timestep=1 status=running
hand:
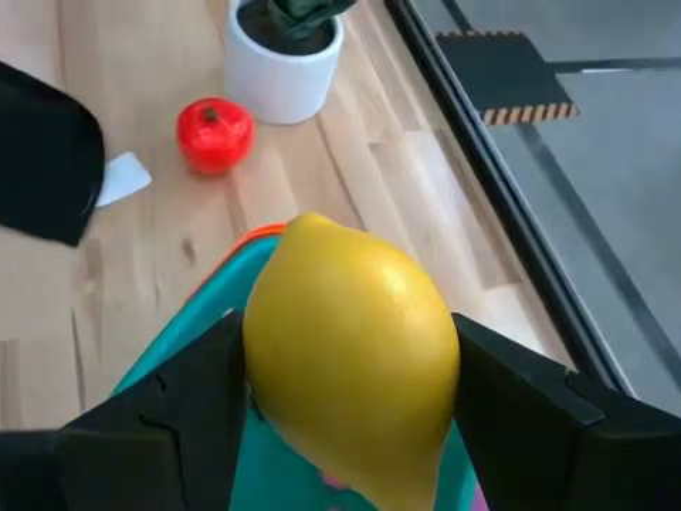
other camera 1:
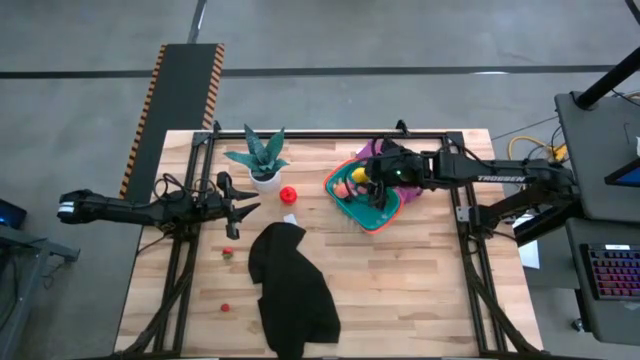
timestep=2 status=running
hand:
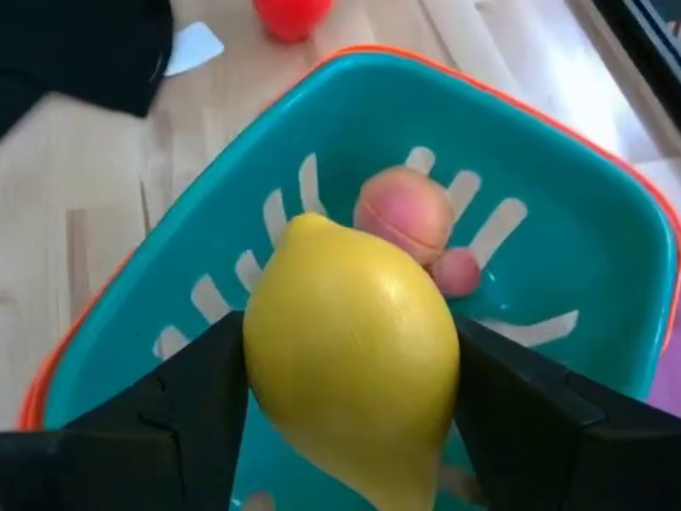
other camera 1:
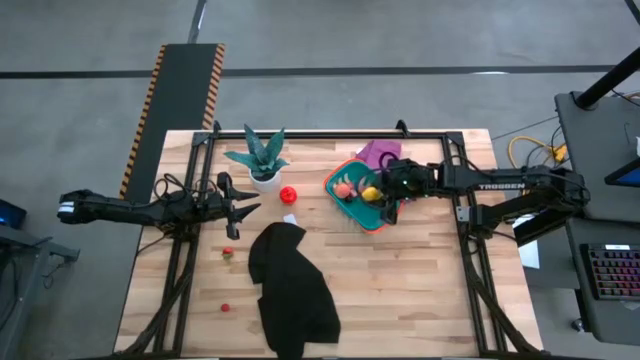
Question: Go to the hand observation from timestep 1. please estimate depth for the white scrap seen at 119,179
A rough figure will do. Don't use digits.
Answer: Three hundred forty-seven millimetres

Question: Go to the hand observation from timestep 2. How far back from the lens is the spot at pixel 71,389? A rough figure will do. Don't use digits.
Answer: One hundred thirty-three millimetres

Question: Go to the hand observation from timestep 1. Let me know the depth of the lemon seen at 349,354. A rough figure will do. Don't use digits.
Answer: Eighty-one millimetres

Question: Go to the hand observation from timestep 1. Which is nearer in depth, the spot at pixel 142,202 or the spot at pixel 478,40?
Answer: The spot at pixel 142,202

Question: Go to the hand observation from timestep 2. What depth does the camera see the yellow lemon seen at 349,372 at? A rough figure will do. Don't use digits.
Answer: Eighty-two millimetres

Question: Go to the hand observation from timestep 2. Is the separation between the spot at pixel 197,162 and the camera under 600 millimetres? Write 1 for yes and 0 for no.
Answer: 1

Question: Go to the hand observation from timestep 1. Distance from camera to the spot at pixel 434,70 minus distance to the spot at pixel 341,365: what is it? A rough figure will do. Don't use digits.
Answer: Four hundred ten millimetres

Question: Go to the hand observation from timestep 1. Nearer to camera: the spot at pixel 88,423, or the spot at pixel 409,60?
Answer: The spot at pixel 88,423

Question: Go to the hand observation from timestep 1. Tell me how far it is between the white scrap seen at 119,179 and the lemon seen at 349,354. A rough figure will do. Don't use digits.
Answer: Three hundred twenty-six millimetres

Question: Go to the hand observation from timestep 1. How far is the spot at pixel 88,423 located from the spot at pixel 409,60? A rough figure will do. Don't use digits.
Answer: Five hundred nineteen millimetres

